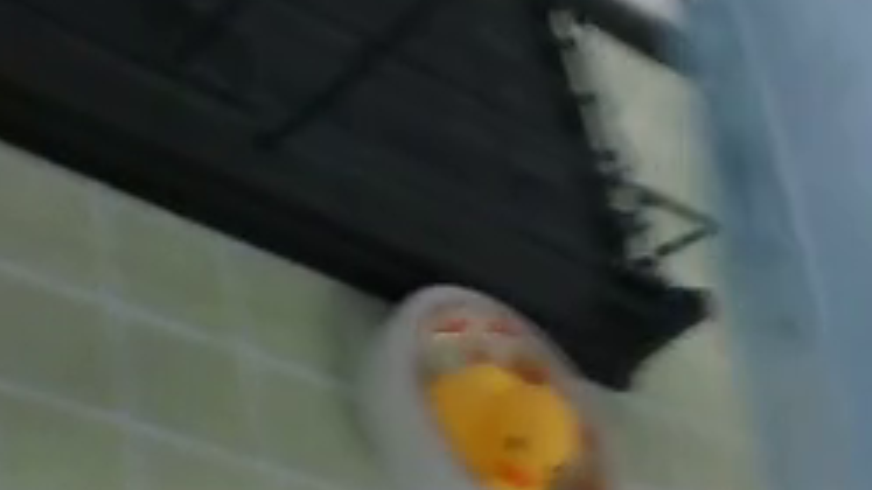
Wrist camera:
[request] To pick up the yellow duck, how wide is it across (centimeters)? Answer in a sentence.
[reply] The yellow duck is approximately 4.2 cm in width.
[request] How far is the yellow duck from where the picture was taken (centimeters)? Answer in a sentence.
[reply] In this image, the depth of the yellow duck is roughly 61.4 cm.
